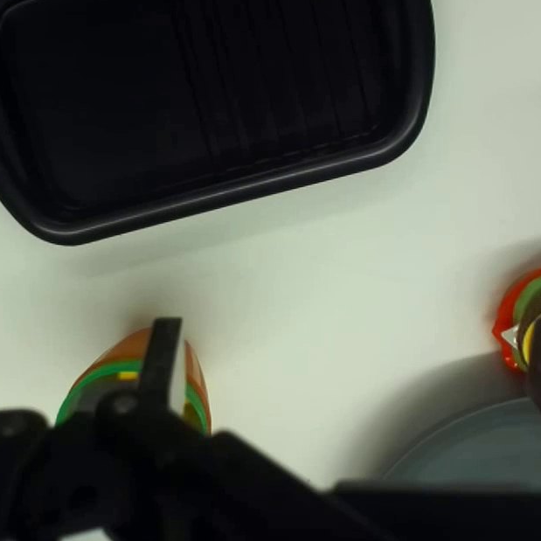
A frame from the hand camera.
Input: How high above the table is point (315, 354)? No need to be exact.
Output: 0 inches
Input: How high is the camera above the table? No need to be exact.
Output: 15 inches
